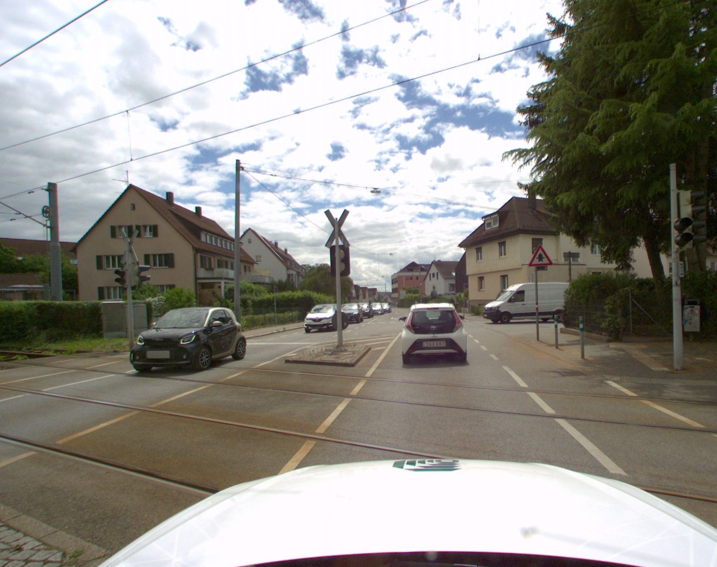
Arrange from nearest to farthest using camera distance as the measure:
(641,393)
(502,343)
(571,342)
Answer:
(641,393)
(571,342)
(502,343)

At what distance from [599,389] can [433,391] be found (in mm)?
2807

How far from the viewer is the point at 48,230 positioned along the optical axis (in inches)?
840

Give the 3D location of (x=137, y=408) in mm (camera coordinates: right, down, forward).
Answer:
(-3318, 1919, 6778)

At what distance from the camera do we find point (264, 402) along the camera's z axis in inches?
260

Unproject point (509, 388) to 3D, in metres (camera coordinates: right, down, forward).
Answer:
(2.67, 1.83, 6.73)

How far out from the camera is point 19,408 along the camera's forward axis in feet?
23.8

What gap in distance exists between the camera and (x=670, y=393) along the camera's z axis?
5685 millimetres

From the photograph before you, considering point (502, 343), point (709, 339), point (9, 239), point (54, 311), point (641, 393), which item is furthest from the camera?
point (9, 239)

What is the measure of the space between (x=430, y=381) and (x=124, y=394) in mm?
5548

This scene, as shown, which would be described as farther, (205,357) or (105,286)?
(105,286)

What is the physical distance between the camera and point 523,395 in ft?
20.5

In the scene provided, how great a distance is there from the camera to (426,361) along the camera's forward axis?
390 inches

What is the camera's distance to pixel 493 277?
35813 millimetres

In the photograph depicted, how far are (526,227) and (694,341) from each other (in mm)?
23637

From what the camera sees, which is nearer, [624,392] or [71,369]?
[624,392]

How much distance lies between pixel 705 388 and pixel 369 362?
278 inches

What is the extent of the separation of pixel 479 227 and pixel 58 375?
35.4m

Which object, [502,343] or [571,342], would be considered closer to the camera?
[571,342]

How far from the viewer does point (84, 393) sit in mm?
8111

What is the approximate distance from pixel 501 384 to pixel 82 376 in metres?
9.45

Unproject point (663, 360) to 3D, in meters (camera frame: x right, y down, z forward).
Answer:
(6.72, 1.65, 7.92)

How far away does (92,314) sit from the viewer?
19.1 m
